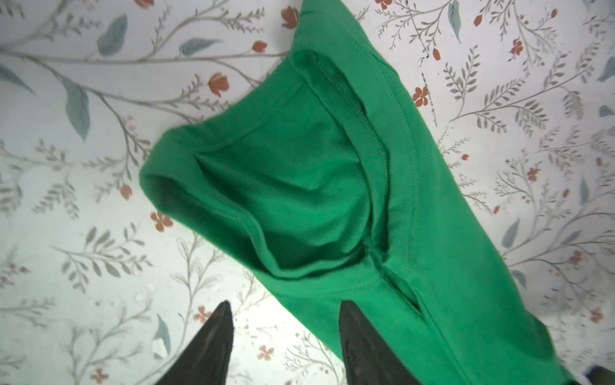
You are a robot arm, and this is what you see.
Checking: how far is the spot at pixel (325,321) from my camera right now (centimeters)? The camera sees the spot at pixel (325,321) at a depth of 18.3 centimetres.
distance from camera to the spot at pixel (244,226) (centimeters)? The spot at pixel (244,226) lies at roughly 16.0 centimetres from the camera.
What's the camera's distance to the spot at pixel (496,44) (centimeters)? The spot at pixel (496,44) lies at roughly 18.8 centimetres from the camera.
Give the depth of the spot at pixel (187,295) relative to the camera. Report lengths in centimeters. Relative to the camera, the spot at pixel (187,295) sits at a depth of 16.9 centimetres.
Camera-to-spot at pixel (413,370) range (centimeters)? The spot at pixel (413,370) is at a depth of 19.8 centimetres.
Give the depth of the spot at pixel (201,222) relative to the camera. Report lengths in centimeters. Measured from the camera, the spot at pixel (201,222) is 15.7 centimetres away.
